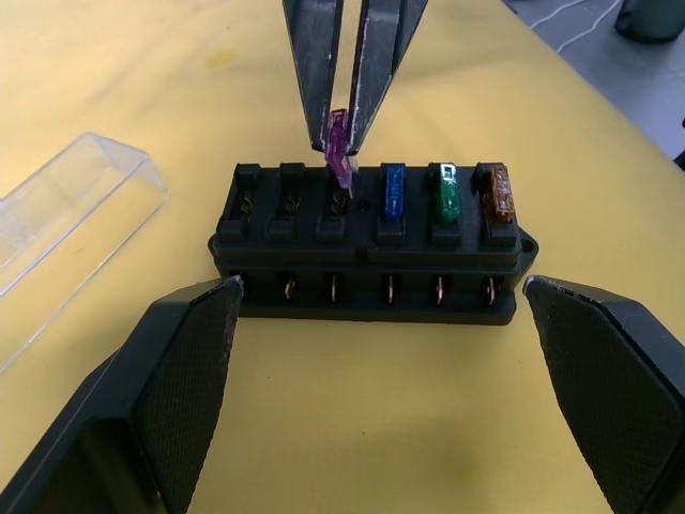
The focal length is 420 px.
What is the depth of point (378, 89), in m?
0.104
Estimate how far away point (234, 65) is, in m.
0.251
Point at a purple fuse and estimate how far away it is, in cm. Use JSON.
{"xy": [340, 163], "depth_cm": 11.5}
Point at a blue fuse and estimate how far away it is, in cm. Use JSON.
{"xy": [393, 170], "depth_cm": 14.2}
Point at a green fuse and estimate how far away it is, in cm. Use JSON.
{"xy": [447, 202], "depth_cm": 13.2}
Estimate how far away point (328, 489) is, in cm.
11.4
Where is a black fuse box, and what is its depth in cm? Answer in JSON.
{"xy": [317, 254], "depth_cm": 13.4}
